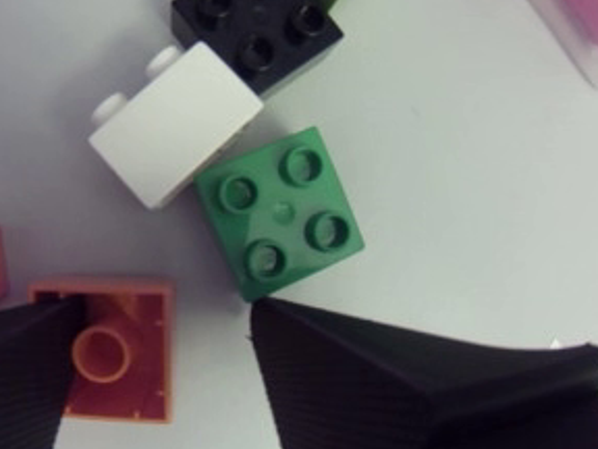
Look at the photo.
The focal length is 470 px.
Need to know if pixel column 428, row 358 is further from the camera than pixel column 98, row 379. (yes/no) -> no
Which object has the greater depth, pixel column 534, row 254 or pixel column 212, row 152? -> pixel column 534, row 254
Tell me which of pixel column 131, row 404 and pixel column 549, row 121 is more distant from the lens. -> pixel column 549, row 121
Pixel column 563, row 98 to pixel column 534, row 254, how far? -> 5.9 centimetres
If I drew a straight line from pixel column 212, row 152 to pixel column 428, row 358, how long would it be? -> 5.7 centimetres
How far from the camera would you say pixel column 563, row 98 is? -> 15.5 centimetres
